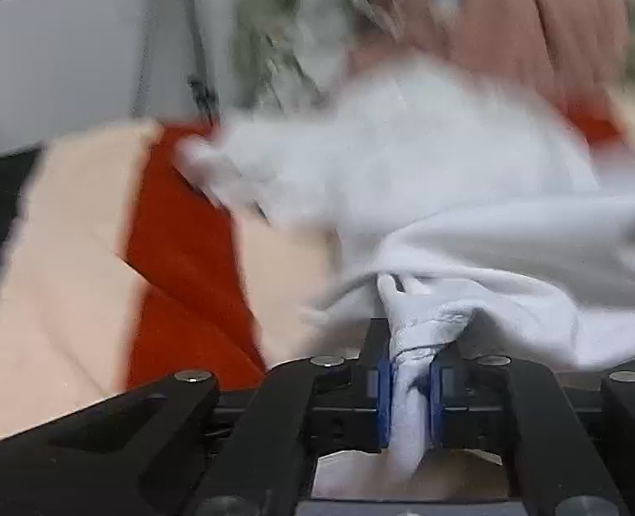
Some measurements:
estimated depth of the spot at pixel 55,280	35.5 cm.
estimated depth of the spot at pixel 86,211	44.2 cm.
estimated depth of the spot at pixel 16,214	41.9 cm.
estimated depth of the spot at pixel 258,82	127.3 cm.
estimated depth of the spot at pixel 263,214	46.5 cm.
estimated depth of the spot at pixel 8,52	150.5 cm.
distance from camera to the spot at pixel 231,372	29.9 cm.
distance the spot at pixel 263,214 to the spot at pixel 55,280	17.0 cm.
